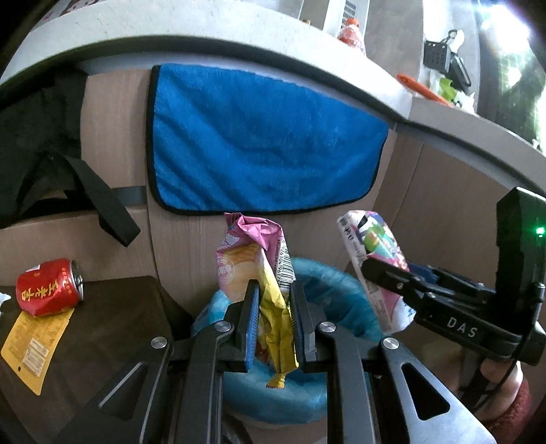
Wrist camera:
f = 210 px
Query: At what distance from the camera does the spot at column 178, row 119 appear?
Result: 6.4 in from the camera.
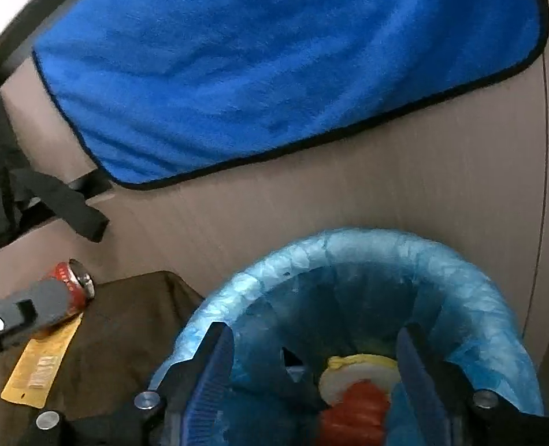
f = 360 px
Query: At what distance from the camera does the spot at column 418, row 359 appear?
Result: 3.5 in from the camera.
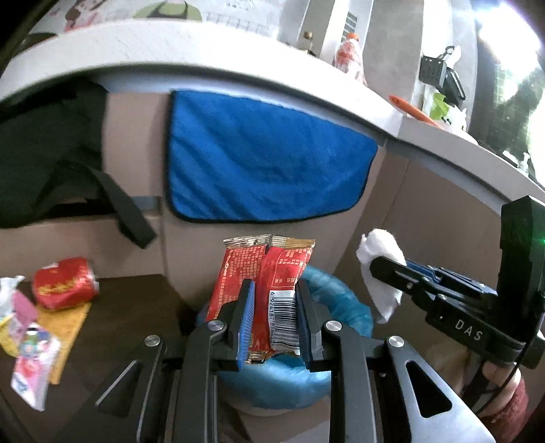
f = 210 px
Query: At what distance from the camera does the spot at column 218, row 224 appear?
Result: 11.6 in from the camera.
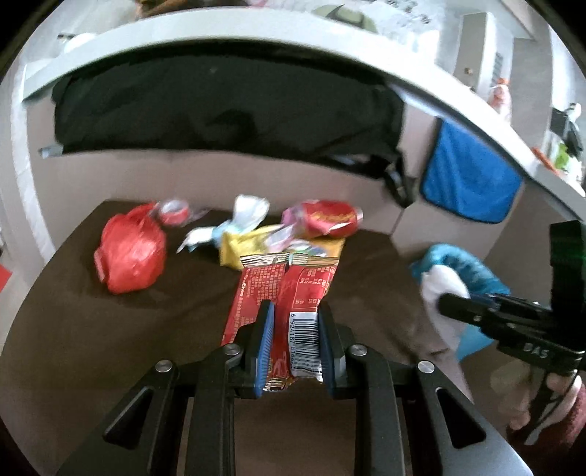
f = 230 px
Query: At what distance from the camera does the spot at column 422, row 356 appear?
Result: 8.6 in from the camera.
